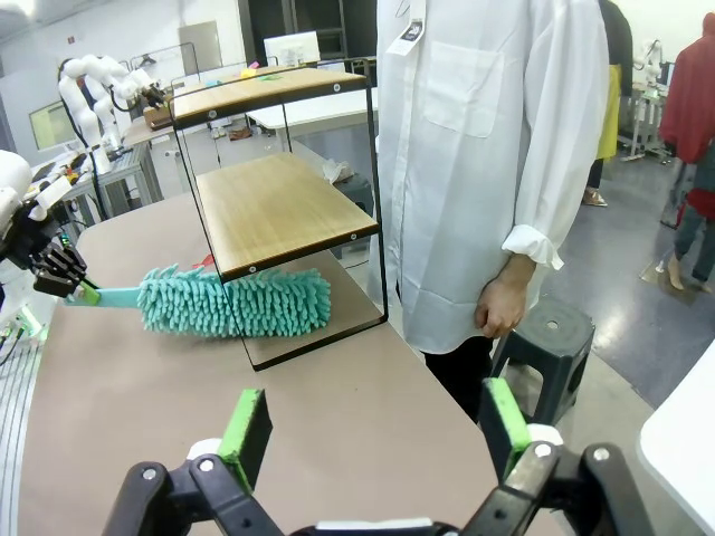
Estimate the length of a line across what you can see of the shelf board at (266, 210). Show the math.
Actual size ~ 19.9 cm
Edge pixels: (207, 230), (336, 188)
Size in pixels = sqrt((336 - 207)**2 + (230 - 188)**2) = 136 px
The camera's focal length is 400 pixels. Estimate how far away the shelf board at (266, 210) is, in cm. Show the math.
Distance from the camera = focal length * actual size / size in pixels = 400 * 19.9 / 136 = 58.5 cm
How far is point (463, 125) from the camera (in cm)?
54.5
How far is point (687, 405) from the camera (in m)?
0.378
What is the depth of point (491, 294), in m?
0.646
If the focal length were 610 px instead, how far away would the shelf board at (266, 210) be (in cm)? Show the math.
Distance from the camera = focal length * actual size / size in pixels = 610 * 19.9 / 136 = 89.3 cm
